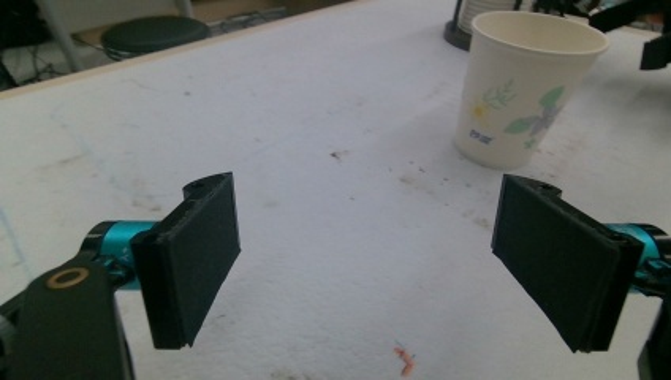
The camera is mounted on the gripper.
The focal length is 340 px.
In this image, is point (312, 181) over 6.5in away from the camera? yes
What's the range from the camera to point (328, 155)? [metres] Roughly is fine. approx. 0.23m
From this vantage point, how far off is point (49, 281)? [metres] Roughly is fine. approx. 0.06m
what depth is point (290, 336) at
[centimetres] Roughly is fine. approx. 14cm
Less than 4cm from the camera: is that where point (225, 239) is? no
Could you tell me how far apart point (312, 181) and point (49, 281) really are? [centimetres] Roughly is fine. approx. 16cm
